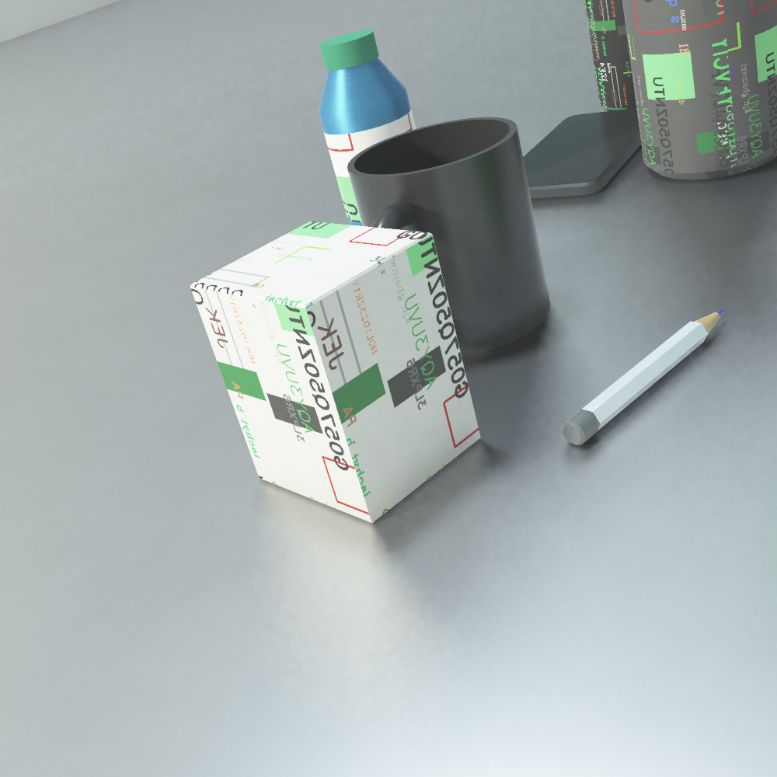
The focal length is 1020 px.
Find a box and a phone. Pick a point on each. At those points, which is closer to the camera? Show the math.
Box: at (342, 363), depth ≈ 31.6 cm
Phone: at (582, 154), depth ≈ 61.4 cm
Compare the depths: 31.6 < 61.4
Answer: box
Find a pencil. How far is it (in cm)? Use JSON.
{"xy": [637, 380], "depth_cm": 36.4}
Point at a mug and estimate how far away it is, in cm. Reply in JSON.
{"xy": [464, 221], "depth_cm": 40.5}
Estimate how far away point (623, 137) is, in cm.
62.3
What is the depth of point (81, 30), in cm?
263.3
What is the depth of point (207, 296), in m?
0.342
